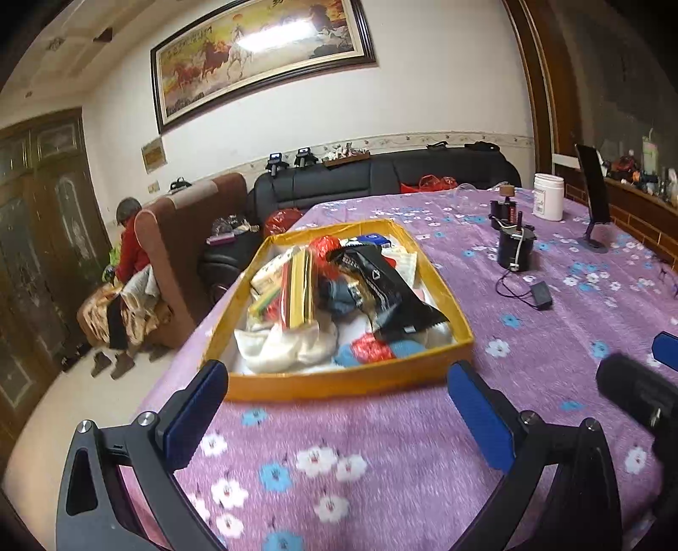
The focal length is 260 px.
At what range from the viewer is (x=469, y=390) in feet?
0.278

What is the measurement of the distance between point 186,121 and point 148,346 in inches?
72.43

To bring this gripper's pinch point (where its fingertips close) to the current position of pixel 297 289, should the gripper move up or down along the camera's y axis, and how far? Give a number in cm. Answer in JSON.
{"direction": "up", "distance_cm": 3.1}

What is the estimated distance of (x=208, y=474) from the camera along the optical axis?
135 mm

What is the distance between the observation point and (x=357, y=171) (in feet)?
4.958

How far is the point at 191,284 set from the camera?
1.270 meters

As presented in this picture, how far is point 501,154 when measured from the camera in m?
1.365

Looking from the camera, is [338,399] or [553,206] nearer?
[338,399]

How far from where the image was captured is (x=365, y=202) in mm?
763

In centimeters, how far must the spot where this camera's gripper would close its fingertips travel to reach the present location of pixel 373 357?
7.3

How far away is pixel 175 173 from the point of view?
6.025 feet

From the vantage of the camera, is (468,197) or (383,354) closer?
(383,354)

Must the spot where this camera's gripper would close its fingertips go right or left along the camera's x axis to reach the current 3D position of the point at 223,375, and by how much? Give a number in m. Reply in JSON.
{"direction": "left", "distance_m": 0.049}

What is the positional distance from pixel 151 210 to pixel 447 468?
54.20 inches

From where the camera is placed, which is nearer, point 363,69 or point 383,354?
point 383,354

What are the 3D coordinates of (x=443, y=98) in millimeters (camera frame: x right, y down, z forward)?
(742, -1312, 1375)

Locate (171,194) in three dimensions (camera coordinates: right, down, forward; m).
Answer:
(-0.917, -0.502, 1.159)

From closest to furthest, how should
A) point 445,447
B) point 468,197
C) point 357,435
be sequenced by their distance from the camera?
point 445,447 < point 357,435 < point 468,197

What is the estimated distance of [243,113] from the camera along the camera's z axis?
156.2 cm

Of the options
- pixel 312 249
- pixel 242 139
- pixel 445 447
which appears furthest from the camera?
pixel 242 139

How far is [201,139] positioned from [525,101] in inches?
102.55

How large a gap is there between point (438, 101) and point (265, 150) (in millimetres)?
1317

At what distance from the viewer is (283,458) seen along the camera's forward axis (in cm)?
14.5

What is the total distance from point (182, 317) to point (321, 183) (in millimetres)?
1165

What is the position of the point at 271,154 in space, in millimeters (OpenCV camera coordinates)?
(-472, -933, 1643)

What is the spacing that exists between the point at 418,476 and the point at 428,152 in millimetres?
1766

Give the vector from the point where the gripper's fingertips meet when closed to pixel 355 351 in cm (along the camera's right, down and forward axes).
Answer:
(1.4, 1.7, 7.2)
